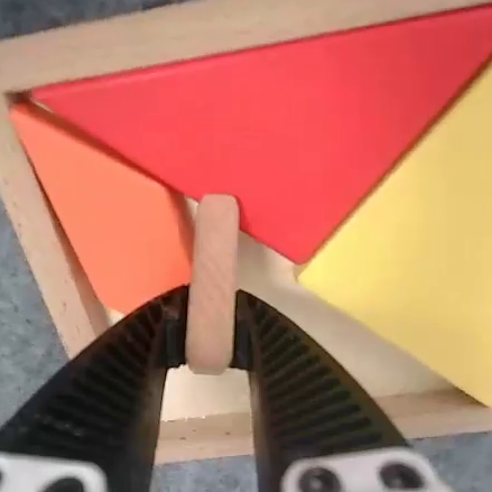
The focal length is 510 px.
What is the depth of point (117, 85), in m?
0.103
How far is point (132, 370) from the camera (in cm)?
9.7
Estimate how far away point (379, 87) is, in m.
0.104
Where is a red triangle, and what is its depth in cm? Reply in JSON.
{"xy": [288, 135], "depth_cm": 10.8}
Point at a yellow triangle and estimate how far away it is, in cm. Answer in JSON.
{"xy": [445, 258], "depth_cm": 12.1}
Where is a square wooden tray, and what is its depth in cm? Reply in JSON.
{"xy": [254, 12], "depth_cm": 9.7}
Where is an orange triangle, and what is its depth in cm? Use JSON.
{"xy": [103, 224], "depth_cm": 11.7}
